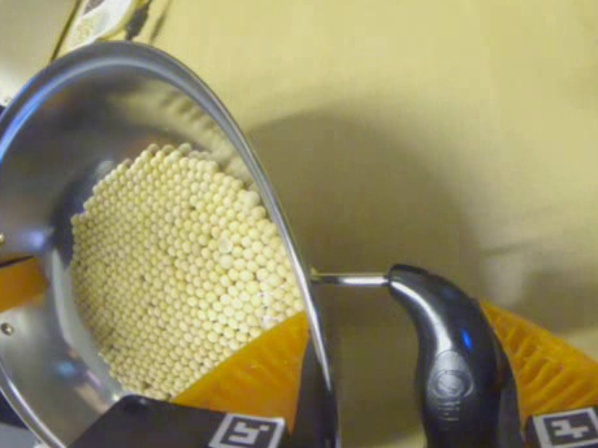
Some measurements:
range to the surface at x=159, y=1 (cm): 42.0
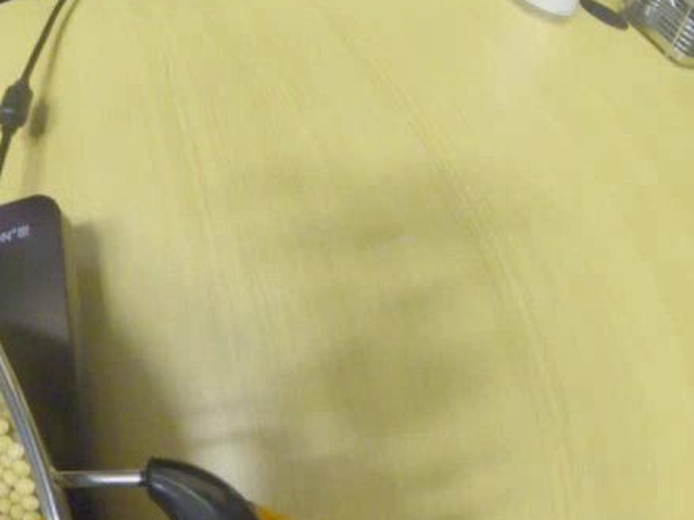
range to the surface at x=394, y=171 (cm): 27.9
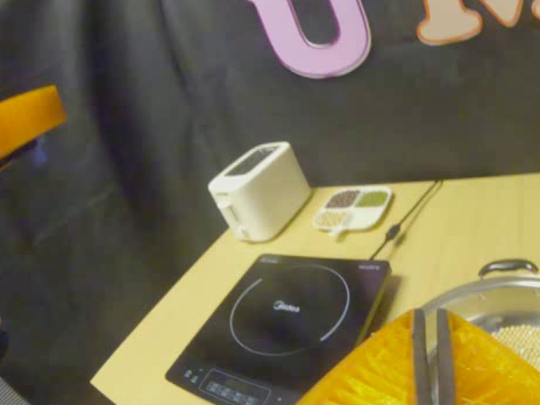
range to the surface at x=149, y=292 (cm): 99.1
